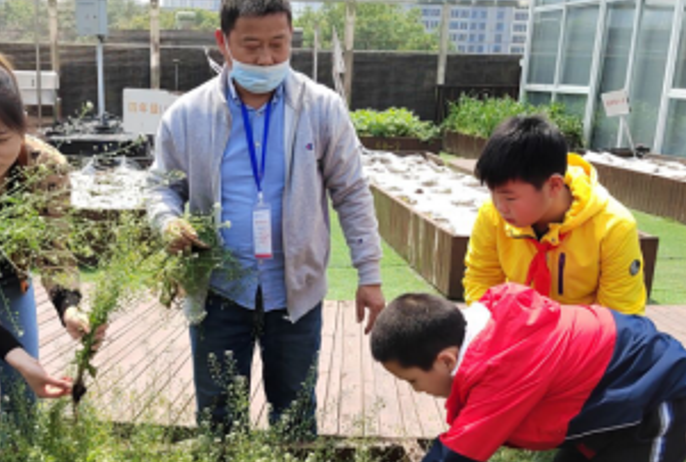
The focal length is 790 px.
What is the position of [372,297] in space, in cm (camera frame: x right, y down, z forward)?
(9, 22, 265)

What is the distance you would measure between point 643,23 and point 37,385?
12.1m

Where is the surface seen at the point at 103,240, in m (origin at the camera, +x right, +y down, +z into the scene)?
(-0.71, 0.03, 2.29)

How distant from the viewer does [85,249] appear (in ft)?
6.55

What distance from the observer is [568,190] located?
2.61m

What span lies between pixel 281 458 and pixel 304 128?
106 cm

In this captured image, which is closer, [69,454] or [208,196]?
[69,454]

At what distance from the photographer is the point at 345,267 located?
644cm

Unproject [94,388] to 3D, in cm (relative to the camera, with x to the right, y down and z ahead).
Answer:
(-76, 48, 232)

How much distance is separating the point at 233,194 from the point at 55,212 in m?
0.60

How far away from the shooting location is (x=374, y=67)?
16.6 m

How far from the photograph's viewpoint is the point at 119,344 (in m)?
4.11

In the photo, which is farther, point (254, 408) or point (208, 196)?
point (254, 408)

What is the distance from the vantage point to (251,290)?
2.54 metres

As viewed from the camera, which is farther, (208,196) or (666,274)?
(666,274)

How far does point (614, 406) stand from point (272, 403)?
120 cm

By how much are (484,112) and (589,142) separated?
5.81 feet

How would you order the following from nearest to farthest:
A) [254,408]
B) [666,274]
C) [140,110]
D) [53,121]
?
[254,408] → [666,274] → [140,110] → [53,121]

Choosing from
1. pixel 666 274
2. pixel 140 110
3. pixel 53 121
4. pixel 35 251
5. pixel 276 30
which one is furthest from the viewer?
pixel 53 121

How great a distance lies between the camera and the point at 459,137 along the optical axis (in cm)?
1384

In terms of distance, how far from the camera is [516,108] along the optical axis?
532 inches

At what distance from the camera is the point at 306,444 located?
2.29 metres

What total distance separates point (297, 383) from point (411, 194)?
4.99 meters
